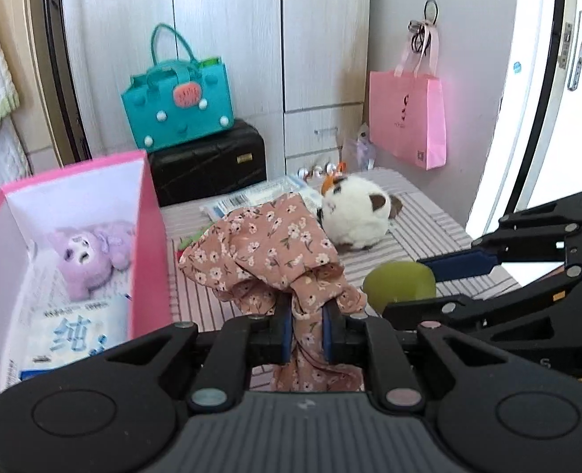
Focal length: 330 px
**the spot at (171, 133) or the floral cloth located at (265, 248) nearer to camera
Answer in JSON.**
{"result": "floral cloth located at (265, 248)"}

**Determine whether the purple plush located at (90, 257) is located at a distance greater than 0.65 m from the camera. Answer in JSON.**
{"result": false}

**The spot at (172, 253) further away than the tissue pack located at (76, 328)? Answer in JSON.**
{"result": true}

